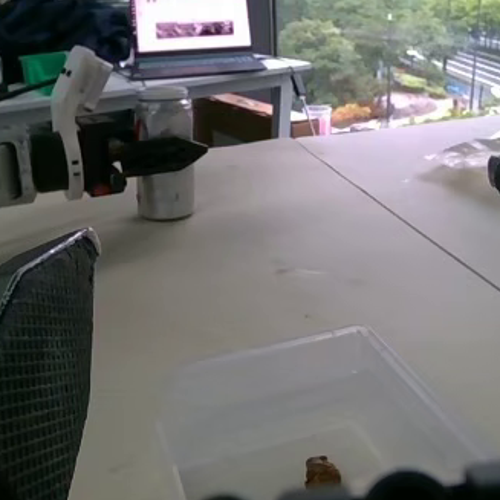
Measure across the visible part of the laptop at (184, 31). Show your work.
True span ≈ 32.0 cm
Edges: (134, 34), (250, 28)
Span in the image = sqrt((250 - 134)^2 + (34 - 28)^2) = 116 px
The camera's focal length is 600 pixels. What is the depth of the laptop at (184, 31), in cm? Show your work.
Depth = focal length * true span / span in the image = 600 * 32.0 / 116 = 165.5 cm
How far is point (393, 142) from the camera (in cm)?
73.5
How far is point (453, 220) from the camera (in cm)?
51.2
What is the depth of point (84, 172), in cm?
46.9
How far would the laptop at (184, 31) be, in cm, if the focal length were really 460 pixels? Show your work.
Depth = focal length * true span / span in the image = 460 * 32.0 / 116 = 126.9 cm
